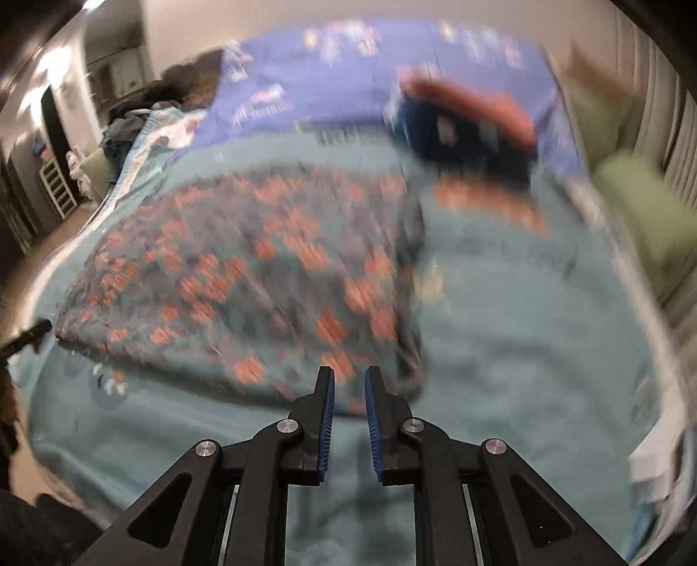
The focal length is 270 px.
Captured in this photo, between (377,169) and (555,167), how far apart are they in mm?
707

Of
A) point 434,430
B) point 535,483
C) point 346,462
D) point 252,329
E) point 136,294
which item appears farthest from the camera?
point 136,294

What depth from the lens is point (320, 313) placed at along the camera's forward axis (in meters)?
0.167

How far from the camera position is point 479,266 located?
209 mm

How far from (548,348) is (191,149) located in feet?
3.671

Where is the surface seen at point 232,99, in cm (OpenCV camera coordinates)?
(-51.2, -90.6, 82.5)

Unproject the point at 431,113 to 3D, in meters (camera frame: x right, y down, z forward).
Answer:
(0.106, -0.251, 0.271)

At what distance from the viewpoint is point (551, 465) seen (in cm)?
11.3

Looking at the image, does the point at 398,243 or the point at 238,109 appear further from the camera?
the point at 238,109

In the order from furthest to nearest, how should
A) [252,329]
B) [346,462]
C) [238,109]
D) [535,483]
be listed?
[238,109] → [252,329] → [346,462] → [535,483]

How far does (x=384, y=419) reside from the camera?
0.271 ft

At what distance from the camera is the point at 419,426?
3.01 inches

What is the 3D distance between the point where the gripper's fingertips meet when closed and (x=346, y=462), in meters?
0.050

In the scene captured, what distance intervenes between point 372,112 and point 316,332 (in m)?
0.739

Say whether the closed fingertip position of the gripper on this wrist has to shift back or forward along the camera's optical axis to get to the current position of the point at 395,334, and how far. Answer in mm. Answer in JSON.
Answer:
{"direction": "forward", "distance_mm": 24}

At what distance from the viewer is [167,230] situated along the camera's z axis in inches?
9.67

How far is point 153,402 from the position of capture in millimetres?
150

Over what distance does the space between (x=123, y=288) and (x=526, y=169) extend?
0.539 meters

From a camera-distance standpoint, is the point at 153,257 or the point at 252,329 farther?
the point at 153,257

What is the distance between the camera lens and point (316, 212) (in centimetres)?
23.6

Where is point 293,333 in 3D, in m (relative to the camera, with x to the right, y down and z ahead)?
(-0.037, 0.017, 0.171)

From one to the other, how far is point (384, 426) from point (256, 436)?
0.131 ft

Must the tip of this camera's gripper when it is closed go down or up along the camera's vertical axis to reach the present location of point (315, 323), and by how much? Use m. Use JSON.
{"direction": "up", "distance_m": 0.026}

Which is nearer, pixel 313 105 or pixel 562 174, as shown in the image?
pixel 562 174

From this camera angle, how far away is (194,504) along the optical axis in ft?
0.138

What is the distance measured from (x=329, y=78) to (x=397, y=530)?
1144 mm

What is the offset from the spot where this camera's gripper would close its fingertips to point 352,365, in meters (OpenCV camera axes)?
(0.000, -0.002, 0.023)
